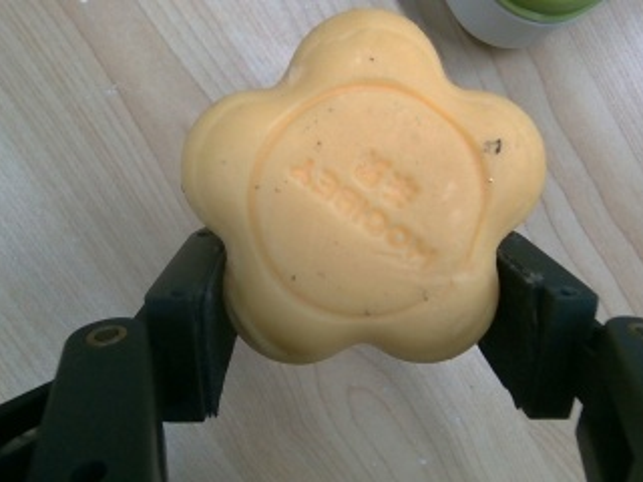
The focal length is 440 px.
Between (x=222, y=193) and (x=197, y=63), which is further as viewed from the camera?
(x=197, y=63)

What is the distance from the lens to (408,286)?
0.07 metres

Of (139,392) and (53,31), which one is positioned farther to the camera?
(53,31)

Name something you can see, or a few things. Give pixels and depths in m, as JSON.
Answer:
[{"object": "soap bar", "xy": [364, 189], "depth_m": 0.068}]

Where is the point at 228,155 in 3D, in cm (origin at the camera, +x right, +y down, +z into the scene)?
(-1.5, -1.4, 6.9)

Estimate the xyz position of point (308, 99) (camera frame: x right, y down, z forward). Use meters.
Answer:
(-0.002, -0.022, 0.068)

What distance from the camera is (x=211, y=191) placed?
0.07 metres

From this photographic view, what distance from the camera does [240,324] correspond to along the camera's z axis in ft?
0.26

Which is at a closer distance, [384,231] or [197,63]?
[384,231]

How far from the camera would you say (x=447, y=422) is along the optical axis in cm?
14.9

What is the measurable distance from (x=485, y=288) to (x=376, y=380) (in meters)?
0.08

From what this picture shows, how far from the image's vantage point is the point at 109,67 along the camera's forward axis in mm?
133

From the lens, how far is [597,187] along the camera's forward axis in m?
0.15

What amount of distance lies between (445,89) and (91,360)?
67 millimetres

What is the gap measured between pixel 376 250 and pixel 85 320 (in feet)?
0.36

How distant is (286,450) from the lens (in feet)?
0.47

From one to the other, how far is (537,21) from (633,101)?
0.06 m

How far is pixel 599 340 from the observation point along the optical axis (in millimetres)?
68
